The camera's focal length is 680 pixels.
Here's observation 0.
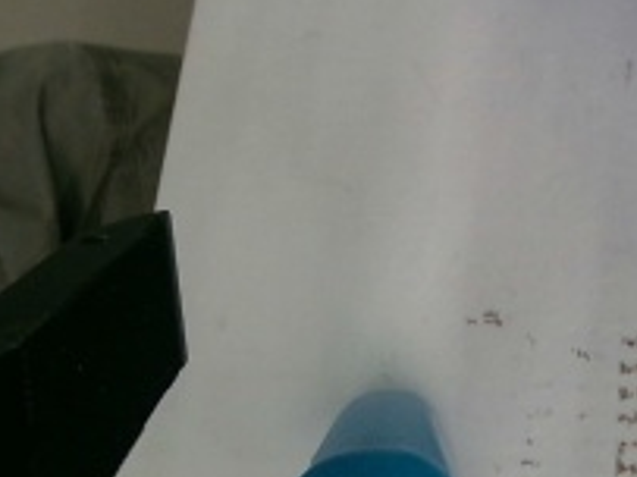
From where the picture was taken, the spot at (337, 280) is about 32 centimeters away.
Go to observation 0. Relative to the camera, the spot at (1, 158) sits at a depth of 44 centimeters.
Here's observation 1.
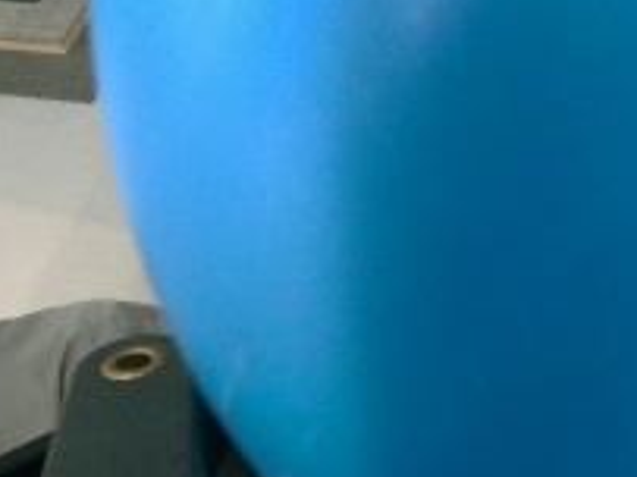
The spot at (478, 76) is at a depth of 5 centimeters.
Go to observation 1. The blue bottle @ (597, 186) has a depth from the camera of 5 centimeters.
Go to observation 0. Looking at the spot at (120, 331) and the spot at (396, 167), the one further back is the spot at (396, 167).
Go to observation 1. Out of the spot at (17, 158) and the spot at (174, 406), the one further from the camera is the spot at (17, 158).
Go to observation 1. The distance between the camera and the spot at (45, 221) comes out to 121 centimeters.
